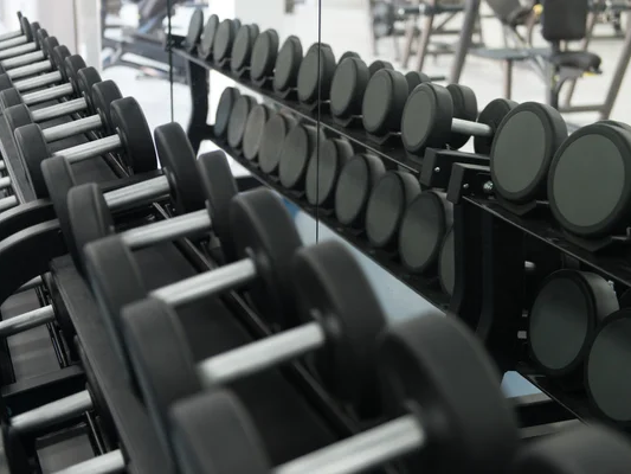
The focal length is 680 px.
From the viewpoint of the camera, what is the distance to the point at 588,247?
3.50ft

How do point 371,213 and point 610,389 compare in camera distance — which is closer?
point 610,389

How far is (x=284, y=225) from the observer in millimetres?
677

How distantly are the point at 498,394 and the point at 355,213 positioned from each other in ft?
4.73

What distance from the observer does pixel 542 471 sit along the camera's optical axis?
0.40 meters

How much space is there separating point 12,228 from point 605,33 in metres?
3.53

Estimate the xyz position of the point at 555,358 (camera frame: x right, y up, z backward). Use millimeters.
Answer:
(438, -221, -1236)

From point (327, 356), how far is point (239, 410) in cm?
17

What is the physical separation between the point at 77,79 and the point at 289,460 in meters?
1.30

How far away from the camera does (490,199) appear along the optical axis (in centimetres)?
128

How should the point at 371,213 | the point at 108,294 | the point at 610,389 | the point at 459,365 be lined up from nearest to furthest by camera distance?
the point at 459,365
the point at 108,294
the point at 610,389
the point at 371,213

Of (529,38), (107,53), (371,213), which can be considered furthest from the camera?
(107,53)

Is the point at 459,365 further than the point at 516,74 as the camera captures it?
No

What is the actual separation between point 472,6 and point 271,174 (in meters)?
1.52

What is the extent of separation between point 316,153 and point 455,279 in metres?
0.83

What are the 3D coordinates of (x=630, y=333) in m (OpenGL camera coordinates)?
(0.50, -0.15, -1.08)

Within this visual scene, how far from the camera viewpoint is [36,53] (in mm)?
2249

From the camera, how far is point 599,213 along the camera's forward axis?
1.05m

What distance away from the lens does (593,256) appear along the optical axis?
3.47 feet

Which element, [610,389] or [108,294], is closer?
[108,294]

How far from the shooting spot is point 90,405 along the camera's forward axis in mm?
981

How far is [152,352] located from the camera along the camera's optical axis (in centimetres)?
53

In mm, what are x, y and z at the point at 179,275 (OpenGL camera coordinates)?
(-201, -57, -1012)
